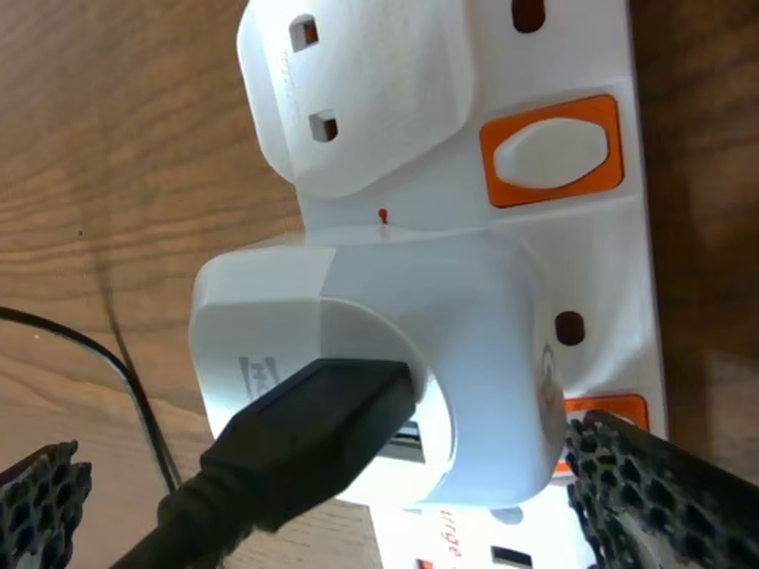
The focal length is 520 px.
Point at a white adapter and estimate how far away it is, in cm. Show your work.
Pixel: (448, 128)
Endpoints: (228, 254), (649, 254)
Span in pixels = 649 − 228 = 421 px
Real span ≈ 7.5 cm
Distance from the camera = focal length × real span ÷ span in pixels = 520 × 7.5 ÷ 421 = 9.3 cm
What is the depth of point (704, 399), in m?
0.106
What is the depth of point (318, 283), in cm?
8.1
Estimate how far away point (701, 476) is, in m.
0.069
